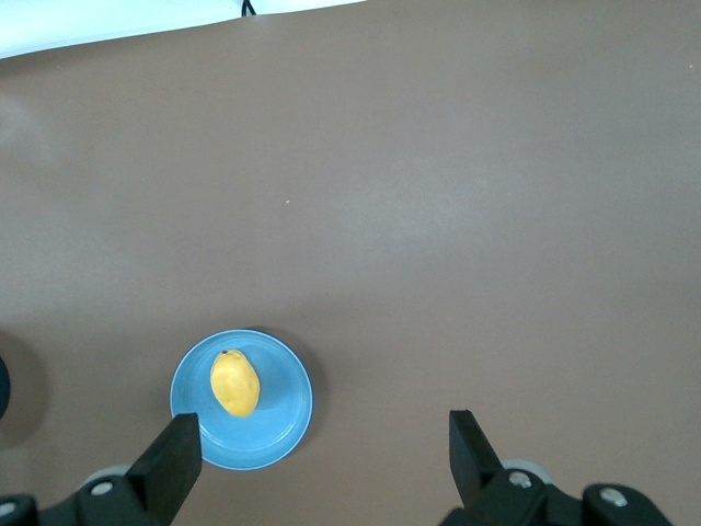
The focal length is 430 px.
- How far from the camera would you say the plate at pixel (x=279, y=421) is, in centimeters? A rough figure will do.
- 61cm
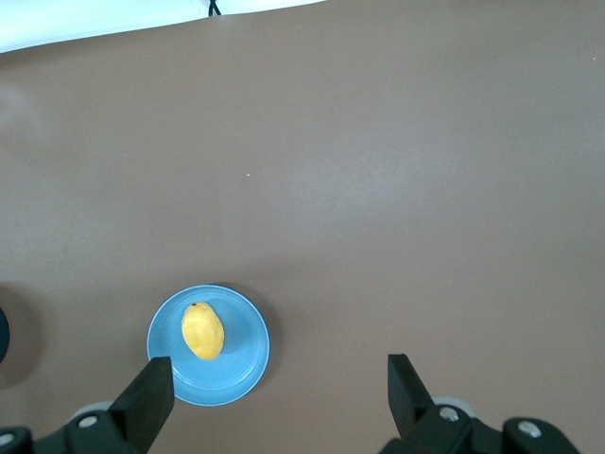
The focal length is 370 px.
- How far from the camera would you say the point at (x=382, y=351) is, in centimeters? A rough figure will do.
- 61cm
